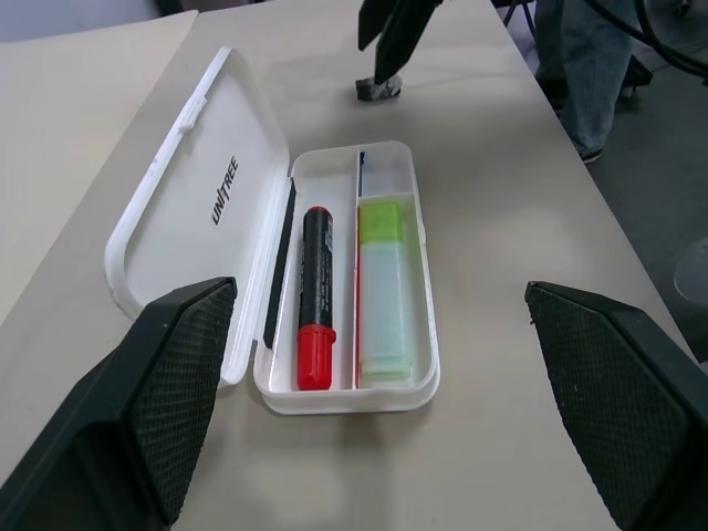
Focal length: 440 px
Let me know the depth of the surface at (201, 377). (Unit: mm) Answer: I'd say 81 millimeters.
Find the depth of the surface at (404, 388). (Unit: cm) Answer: That's 19.0 centimeters.
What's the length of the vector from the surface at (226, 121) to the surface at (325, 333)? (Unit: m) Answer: It's about 0.127 meters.
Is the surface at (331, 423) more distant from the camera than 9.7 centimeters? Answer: yep
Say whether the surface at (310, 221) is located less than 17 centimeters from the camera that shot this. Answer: nope
